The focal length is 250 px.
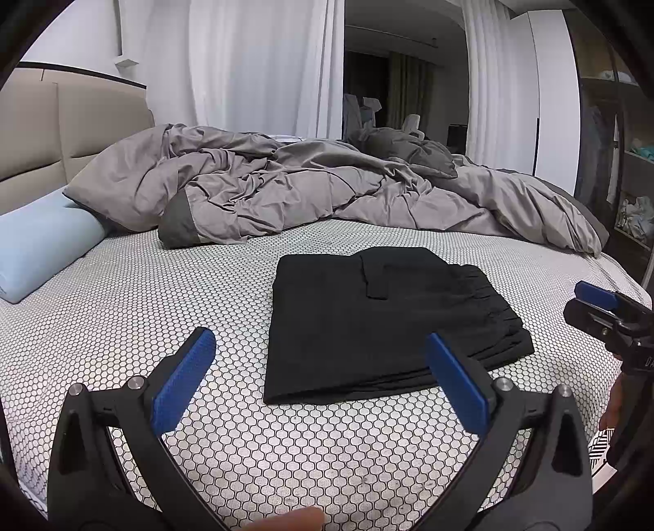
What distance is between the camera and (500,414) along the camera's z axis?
0.168ft

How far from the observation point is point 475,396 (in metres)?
0.065

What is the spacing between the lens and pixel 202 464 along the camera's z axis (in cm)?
16.4

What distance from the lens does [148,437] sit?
0.145 ft

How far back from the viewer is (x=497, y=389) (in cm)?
6.3

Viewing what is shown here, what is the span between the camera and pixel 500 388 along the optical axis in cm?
6.3
